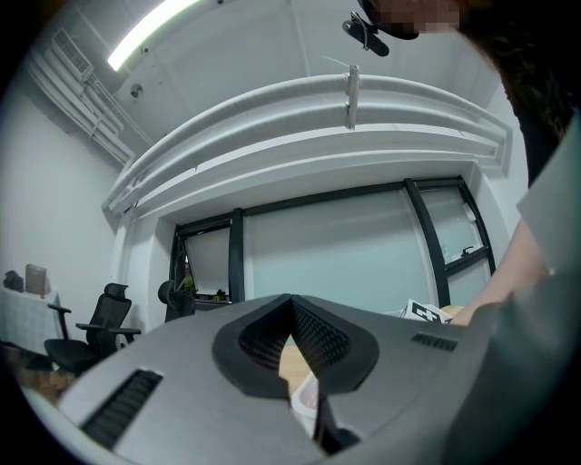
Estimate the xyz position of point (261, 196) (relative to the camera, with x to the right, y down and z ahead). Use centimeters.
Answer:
(-24.9, -28.1, 115.0)

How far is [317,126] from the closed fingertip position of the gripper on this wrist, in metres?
1.012

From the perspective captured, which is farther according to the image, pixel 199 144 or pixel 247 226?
pixel 247 226

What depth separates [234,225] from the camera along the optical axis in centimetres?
122.4

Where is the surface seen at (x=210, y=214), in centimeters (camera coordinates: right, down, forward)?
(-85.2, -15.1, 131.9)

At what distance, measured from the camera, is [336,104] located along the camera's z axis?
0.667 metres

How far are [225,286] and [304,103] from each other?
1769mm

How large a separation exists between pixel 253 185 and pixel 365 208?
976mm

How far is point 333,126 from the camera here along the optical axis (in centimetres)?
78.0

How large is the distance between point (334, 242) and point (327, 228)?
140 mm

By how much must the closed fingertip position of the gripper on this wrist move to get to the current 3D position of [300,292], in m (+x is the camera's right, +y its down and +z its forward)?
(0.074, 0.458, 0.919)

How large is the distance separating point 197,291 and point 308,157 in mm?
1953

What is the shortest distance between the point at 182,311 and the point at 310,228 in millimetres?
1103

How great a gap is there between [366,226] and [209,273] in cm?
170.9

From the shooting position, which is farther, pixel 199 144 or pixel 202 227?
pixel 202 227

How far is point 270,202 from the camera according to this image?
1.260m

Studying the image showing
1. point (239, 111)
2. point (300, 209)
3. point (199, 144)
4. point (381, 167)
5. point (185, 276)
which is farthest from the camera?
point (185, 276)

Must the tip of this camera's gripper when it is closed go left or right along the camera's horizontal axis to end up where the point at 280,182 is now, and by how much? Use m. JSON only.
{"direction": "left", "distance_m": 0.089}

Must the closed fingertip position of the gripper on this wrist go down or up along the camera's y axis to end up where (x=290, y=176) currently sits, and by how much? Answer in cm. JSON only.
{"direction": "up", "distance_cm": 43.9}

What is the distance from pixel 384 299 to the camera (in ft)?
2.883

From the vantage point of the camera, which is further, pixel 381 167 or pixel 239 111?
pixel 381 167

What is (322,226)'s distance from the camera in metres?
1.163

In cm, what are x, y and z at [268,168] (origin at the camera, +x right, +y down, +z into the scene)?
(-18.4, -49.7, 105.7)

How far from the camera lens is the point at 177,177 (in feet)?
3.602

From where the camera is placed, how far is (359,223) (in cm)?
110.4

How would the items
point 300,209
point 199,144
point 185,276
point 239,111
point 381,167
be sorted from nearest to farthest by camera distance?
point 239,111 → point 199,144 → point 381,167 → point 300,209 → point 185,276

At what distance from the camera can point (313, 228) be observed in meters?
1.175
